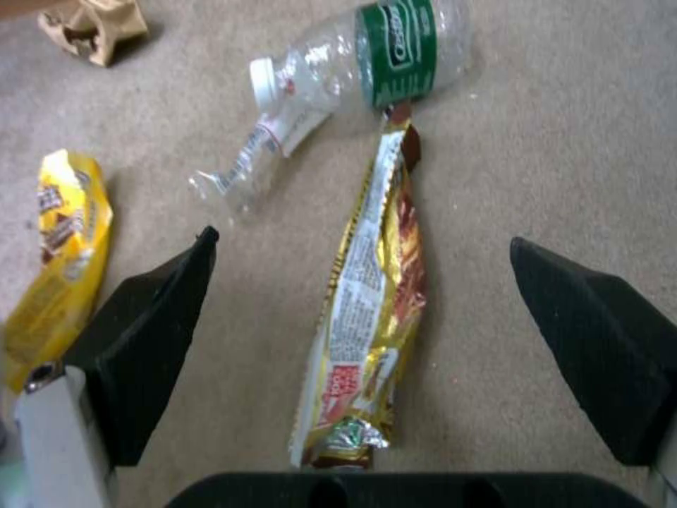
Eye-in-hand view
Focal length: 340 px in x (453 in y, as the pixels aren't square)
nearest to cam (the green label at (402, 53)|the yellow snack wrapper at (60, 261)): the green label
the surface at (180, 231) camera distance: 29.8 centimetres
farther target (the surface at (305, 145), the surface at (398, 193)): the surface at (305, 145)
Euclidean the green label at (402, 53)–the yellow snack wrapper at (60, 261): 33.5 centimetres
